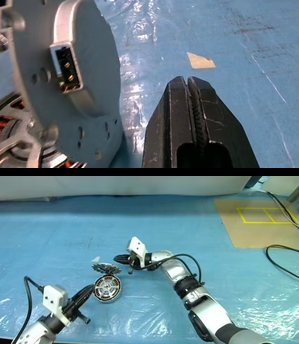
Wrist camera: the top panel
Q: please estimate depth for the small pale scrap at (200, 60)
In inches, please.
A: It's about 8.7 in away.
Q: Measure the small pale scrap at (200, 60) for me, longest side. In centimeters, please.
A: I'd guess 2.9 cm.
